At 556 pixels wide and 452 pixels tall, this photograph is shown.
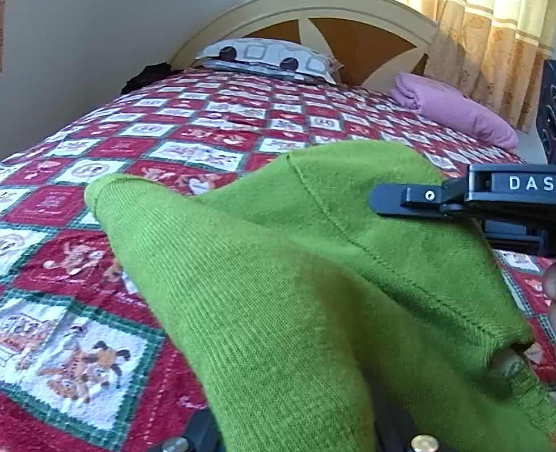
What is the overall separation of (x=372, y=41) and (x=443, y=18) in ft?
1.376

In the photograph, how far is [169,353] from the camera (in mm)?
209

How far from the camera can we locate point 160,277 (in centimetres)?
11.7

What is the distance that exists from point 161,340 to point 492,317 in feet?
0.674

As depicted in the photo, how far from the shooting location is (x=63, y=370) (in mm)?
180

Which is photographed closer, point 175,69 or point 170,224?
point 170,224

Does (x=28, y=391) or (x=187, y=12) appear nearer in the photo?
(x=28, y=391)

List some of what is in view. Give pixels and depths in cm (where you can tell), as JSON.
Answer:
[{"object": "green sweater", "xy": [309, 267]}, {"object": "bed", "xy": [26, 256], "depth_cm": 25.9}]

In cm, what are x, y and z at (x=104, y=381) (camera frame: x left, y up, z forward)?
(11.0, -9.1, 18.1)

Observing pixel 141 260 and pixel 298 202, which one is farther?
pixel 298 202

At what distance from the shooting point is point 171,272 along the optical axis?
11.5 cm

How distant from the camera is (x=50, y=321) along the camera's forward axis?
0.689 feet

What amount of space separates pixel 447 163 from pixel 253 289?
80.0 cm

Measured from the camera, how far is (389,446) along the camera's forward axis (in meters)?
0.068

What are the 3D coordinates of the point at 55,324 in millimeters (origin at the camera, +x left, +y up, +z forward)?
(165, -63, 209)

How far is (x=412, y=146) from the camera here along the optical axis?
2.687 ft

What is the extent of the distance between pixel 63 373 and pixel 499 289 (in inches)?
10.53

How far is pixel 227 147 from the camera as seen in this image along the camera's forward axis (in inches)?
21.88
